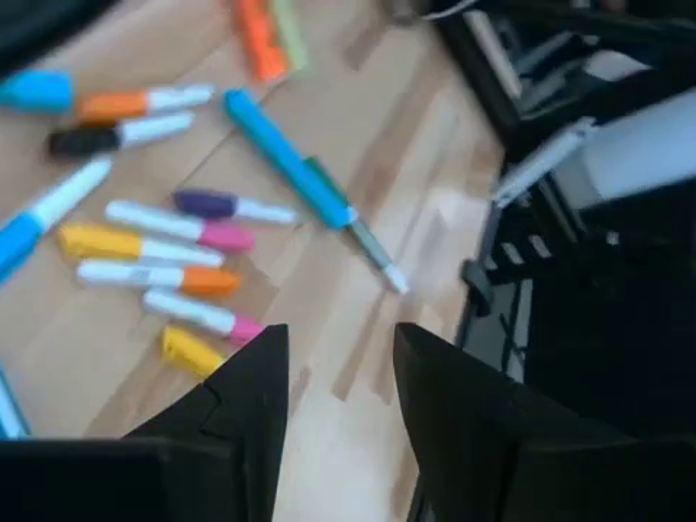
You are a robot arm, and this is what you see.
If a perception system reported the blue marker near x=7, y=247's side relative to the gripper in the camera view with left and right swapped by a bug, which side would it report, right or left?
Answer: Right.
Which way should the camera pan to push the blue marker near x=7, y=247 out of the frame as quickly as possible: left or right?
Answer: Right.
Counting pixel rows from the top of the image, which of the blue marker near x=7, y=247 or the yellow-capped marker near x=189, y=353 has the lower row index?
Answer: The blue marker.
